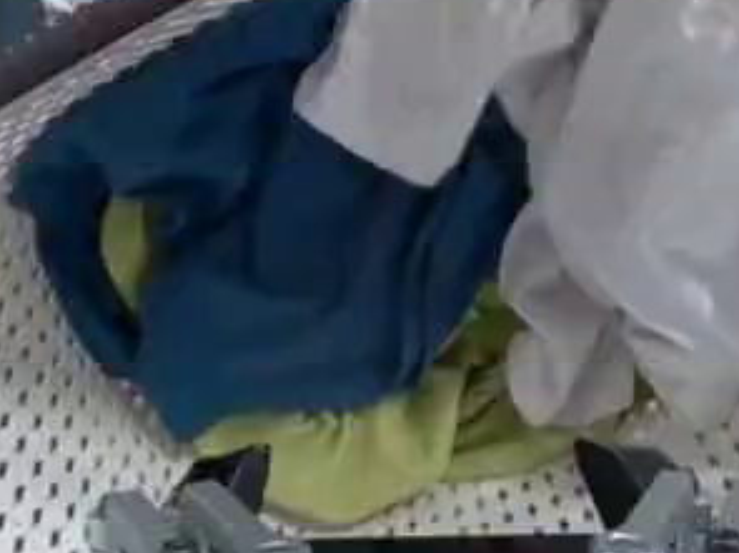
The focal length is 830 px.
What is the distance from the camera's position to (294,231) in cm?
33.4

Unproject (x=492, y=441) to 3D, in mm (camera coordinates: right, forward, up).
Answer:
(59, 394, -79)

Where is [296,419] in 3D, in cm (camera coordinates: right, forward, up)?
(-3.4, 38.8, -6.7)

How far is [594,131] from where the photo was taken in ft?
0.993

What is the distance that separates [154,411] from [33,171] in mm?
132

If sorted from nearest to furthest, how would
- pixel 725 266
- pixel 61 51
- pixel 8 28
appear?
1. pixel 61 51
2. pixel 725 266
3. pixel 8 28

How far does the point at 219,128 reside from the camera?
311 millimetres

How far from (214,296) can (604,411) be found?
0.595ft

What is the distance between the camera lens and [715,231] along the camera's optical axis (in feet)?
0.937

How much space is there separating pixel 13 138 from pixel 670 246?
0.233m

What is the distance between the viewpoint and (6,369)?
0.323m

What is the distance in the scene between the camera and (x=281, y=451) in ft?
1.279

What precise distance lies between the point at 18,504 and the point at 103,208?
0.119 meters

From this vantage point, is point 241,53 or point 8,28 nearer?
point 241,53

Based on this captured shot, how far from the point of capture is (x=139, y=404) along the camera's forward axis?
385mm

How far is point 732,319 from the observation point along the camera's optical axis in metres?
0.289

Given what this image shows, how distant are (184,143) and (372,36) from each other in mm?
80

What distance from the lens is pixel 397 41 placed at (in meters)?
0.292

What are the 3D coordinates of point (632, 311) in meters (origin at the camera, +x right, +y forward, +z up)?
(0.100, 0.312, -0.013)

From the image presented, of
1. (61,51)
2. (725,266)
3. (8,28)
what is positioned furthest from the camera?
(8,28)

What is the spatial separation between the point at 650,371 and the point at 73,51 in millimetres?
255

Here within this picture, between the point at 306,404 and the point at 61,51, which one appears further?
the point at 306,404

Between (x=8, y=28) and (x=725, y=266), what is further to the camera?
(x=8, y=28)
